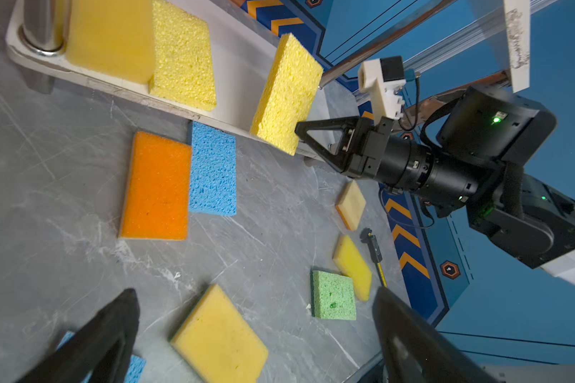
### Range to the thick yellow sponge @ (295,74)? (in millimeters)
300

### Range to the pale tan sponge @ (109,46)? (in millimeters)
215

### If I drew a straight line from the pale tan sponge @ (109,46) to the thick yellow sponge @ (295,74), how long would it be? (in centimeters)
19.9

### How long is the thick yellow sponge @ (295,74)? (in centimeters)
12.0

